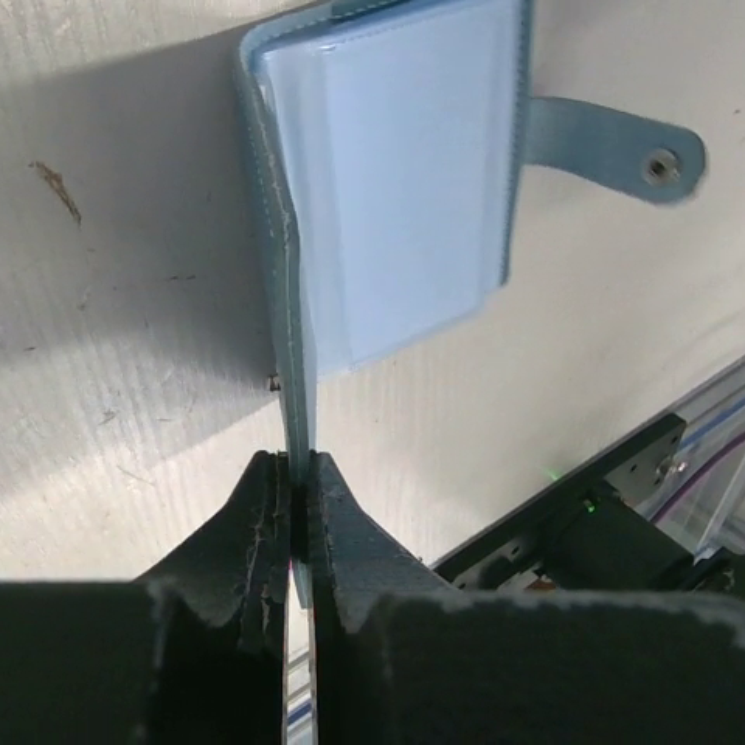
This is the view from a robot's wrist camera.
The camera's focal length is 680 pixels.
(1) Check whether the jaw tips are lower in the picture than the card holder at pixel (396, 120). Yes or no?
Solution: Yes.
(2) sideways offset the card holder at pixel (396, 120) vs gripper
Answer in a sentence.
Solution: The arm's lateral step to align the jaws with the card holder at pixel (396, 120) is 2.5 centimetres to the right.
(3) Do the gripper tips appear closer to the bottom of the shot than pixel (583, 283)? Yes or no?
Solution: Yes.
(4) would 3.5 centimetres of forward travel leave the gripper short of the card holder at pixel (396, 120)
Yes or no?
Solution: yes
